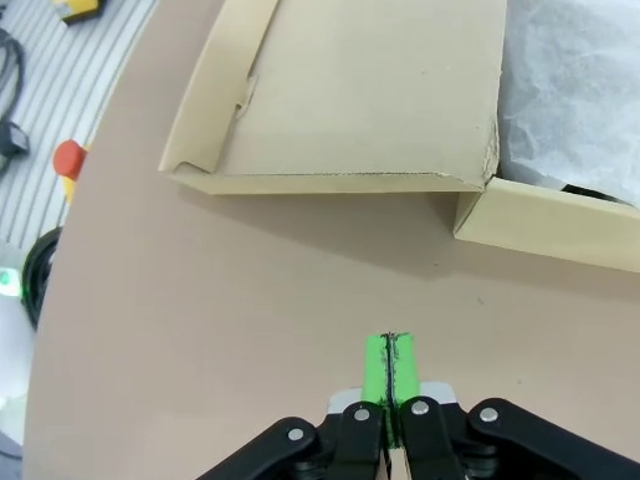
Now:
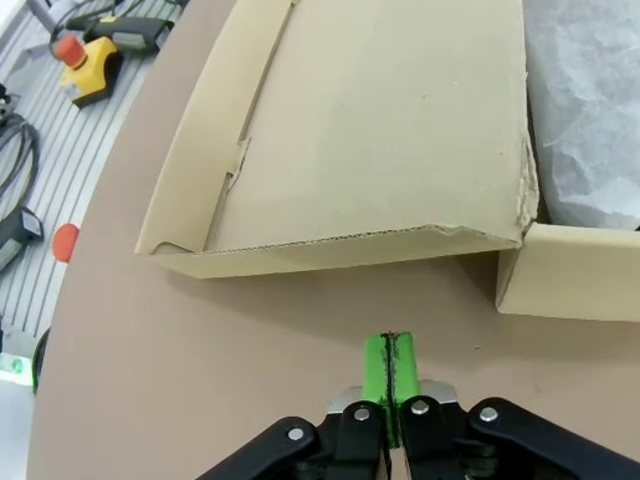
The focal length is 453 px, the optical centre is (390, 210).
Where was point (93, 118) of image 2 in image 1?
[82, 37]
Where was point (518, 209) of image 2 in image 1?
[484, 167]
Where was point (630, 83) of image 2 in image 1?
[576, 82]
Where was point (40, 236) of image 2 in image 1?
[26, 151]
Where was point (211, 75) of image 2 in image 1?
[228, 18]
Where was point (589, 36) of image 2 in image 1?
[552, 38]
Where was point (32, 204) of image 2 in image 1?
[17, 118]
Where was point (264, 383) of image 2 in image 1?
[263, 283]
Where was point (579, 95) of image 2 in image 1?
[536, 84]
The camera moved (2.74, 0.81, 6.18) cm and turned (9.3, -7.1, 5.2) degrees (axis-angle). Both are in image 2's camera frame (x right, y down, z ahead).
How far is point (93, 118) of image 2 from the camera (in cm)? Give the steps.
Same point in image 1: (82, 37)
Lens distortion: too large to triangulate
Depth ≈ 55.1 cm
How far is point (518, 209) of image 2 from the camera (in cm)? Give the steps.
Same point in image 1: (484, 167)
Lens distortion: small
With the camera's turn undone = (484, 167) rotated by (-9.3, 7.1, -5.2) degrees = (543, 229)
Shift in x = 543 − 518 = 25 px
Pixels from centre = 543 − 390 = 153 px
Depth = (focal length × move right − pixels from centre × move ahead) ÷ shift = (453 × 2.74 − 153 × 6.18) ÷ 25 = (1241.22 − 945.54) ÷ 25 = 295.68 ÷ 25 = 11.8 cm
